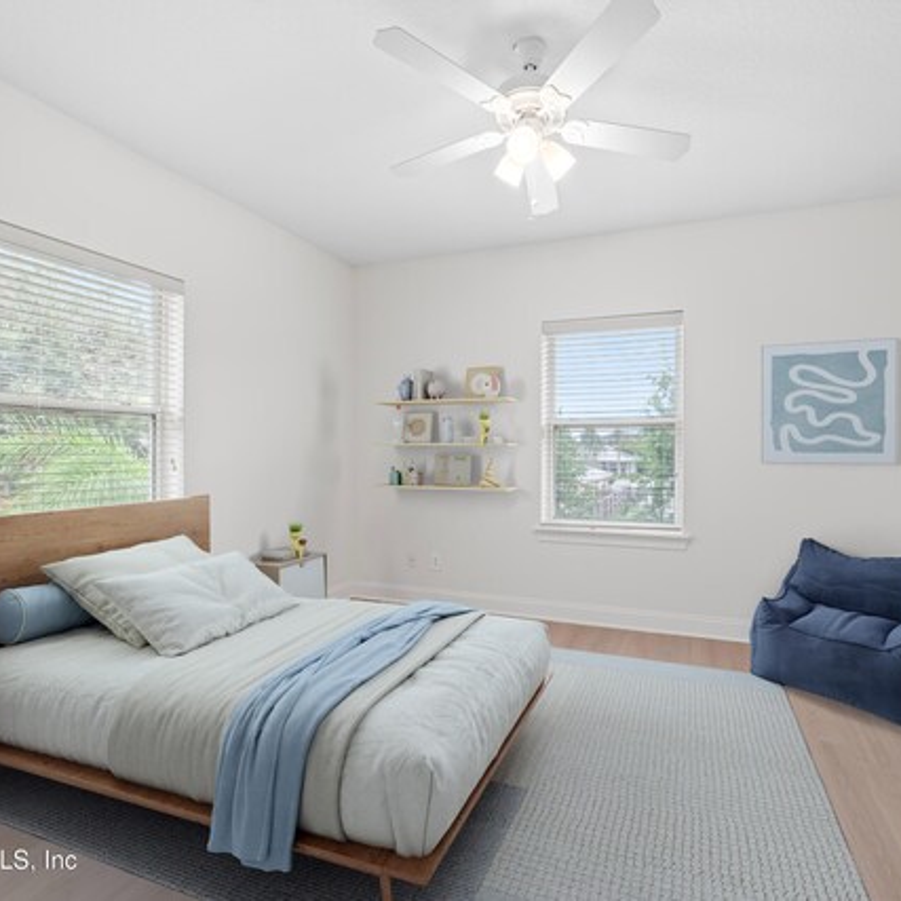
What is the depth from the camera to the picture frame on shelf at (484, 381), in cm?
414.8
